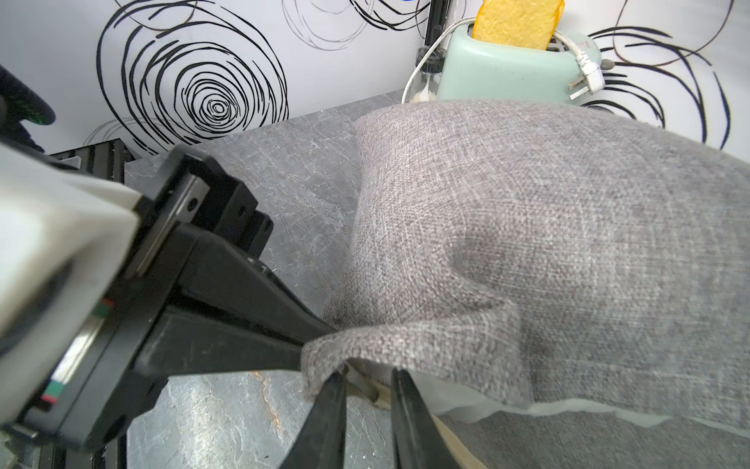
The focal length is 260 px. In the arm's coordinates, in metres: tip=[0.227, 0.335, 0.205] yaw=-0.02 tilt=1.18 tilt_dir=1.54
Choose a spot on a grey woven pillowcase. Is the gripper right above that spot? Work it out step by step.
Grey woven pillowcase: at (548, 272)
Spot straight below the gripper: (369, 383)
Offset right in the image ≈ 0.075 m
Offset up in the image ≈ 0.039 m
Image right, in the arm's axes = (cos(yaw), sin(yaw)) = (cos(-0.02), sin(-0.02)) = (1.000, -0.020)
Image up, in the arm's axes = (-sin(yaw), cos(yaw)) = (0.020, 1.000)
Move = offset right * image right + offset up * image up = 0.075 * (1.000, -0.020) + 0.039 * (0.020, 1.000) = (0.076, 0.037) m
Goal = tip + move = (0.227, 0.335) + (0.076, 0.037) = (0.303, 0.372) m
Distance to move = sqrt(0.076^2 + 0.037^2) = 0.085 m
Lined up (within 0.02 m)? 0.085 >= 0.02, so no
